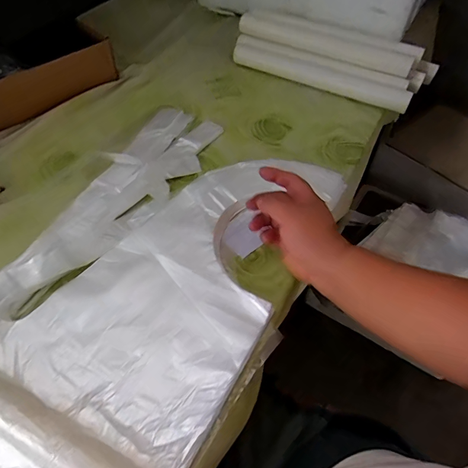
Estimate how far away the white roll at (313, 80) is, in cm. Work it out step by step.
Edges: (233, 53), (409, 104)
Physical span: about 36.3 cm
Span in the image = sqrt((409 - 233)^2 + (104 - 53)^2) = 183 px
Focal length: about 360 px
Distance = focal length * physical span / span in the image = 360 * 36.3 / 183 = 71.4 cm
